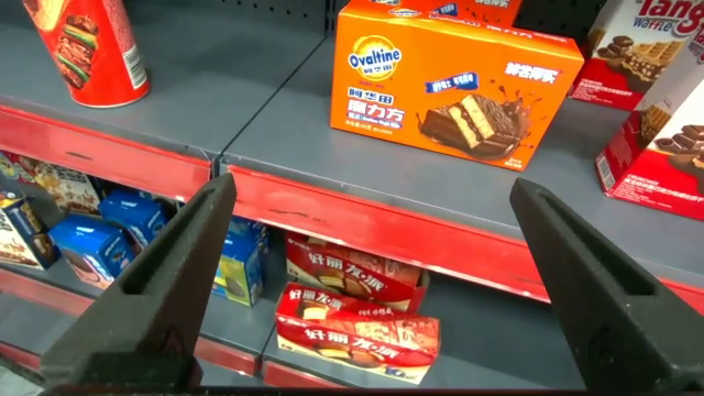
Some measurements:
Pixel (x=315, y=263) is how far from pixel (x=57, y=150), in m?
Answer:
0.404 m
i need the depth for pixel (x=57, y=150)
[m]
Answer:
0.321 m
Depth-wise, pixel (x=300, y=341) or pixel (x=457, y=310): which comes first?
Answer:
pixel (x=300, y=341)
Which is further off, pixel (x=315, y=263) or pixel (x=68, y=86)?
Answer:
pixel (x=315, y=263)
